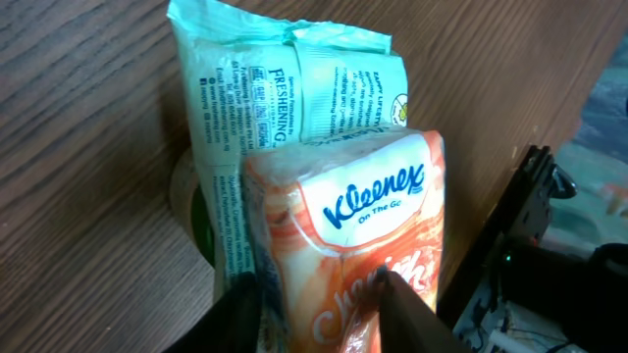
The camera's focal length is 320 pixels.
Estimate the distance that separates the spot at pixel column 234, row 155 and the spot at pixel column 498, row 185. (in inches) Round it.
roughly 14 inches

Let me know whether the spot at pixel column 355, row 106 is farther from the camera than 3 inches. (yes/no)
yes

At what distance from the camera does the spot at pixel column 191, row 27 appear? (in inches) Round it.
roughly 3 inches

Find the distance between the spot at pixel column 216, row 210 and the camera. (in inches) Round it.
roughly 3 inches

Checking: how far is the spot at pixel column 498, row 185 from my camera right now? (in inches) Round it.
roughly 14 inches

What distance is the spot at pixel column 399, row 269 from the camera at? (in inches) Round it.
roughly 4 inches

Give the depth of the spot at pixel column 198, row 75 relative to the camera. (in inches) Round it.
roughly 3 inches

